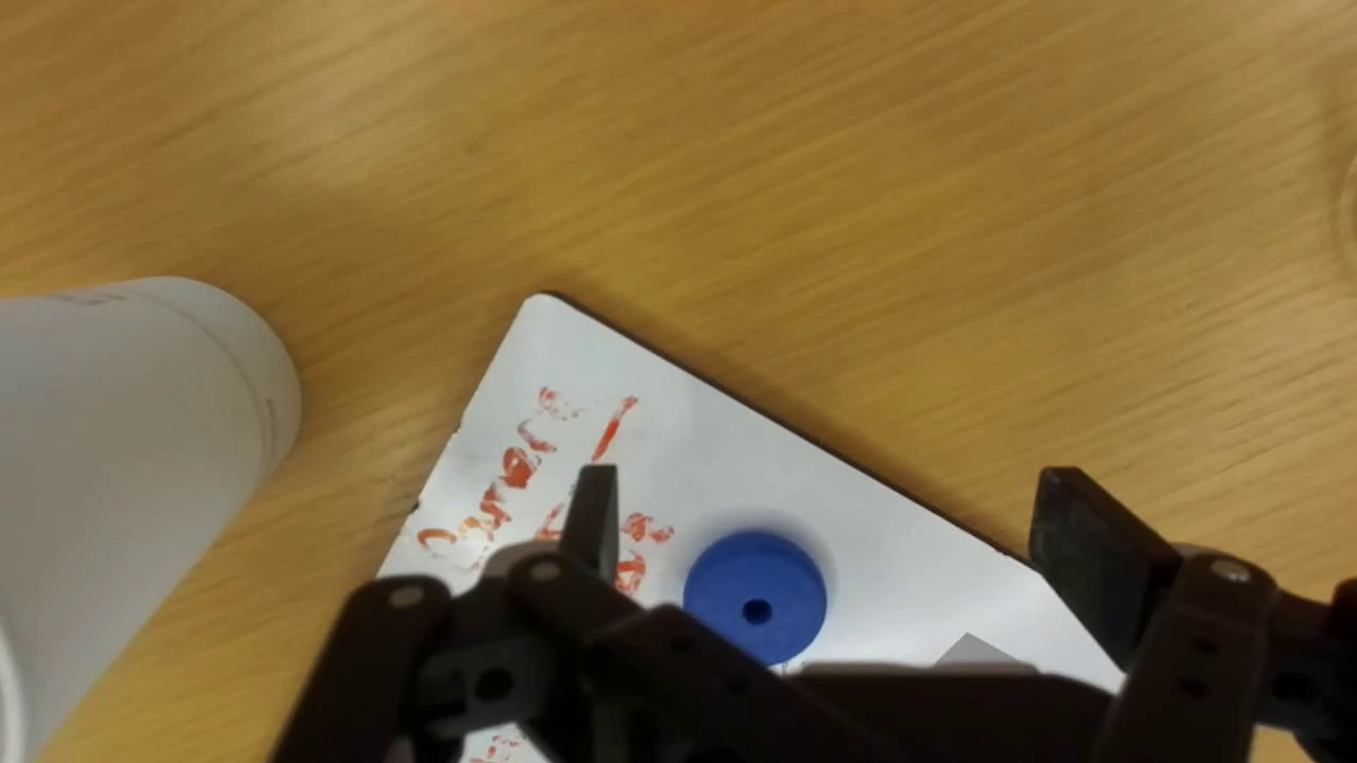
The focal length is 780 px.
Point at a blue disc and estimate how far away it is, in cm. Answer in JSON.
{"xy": [756, 597], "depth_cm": 20.5}
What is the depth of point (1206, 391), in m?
0.200
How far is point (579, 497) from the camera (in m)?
0.139
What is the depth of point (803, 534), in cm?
20.9
